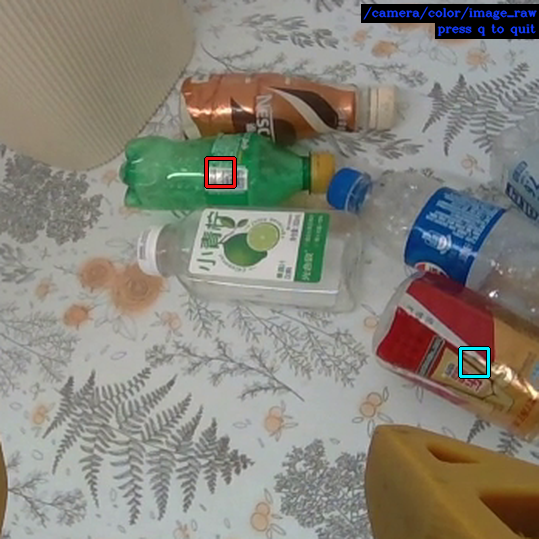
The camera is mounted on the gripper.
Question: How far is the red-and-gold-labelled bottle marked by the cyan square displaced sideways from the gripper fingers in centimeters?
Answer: Right: 15.4cm

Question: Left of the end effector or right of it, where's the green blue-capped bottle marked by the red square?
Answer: Right

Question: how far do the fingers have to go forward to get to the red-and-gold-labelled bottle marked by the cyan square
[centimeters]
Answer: 18.9cm

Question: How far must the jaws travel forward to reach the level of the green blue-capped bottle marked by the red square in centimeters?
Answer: 34.8cm

